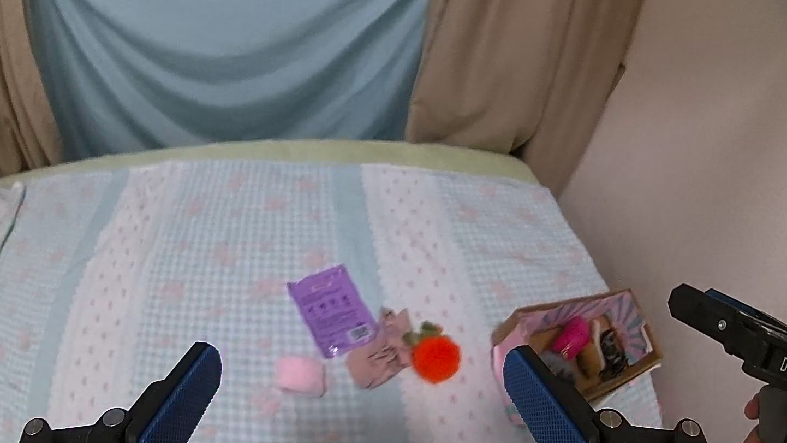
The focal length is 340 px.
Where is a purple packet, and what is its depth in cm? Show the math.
Position in the image: (329, 302)
Opposite edges: (306, 324), (360, 296)
Span in pixels = sqrt((360 - 306)**2 + (324 - 296)**2) = 61 px
Real span ~ 10.4 cm
Distance = focal length * real span / span in pixels = 340 * 10.4 / 61 = 58.0 cm
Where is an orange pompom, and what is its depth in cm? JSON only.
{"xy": [435, 356], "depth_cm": 49.4}
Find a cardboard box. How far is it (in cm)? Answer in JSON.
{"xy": [532, 326], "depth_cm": 46.8}
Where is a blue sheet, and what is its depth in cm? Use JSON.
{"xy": [241, 28], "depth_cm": 65.8}
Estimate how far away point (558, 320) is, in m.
0.480
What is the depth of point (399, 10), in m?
0.690
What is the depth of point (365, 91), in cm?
86.9
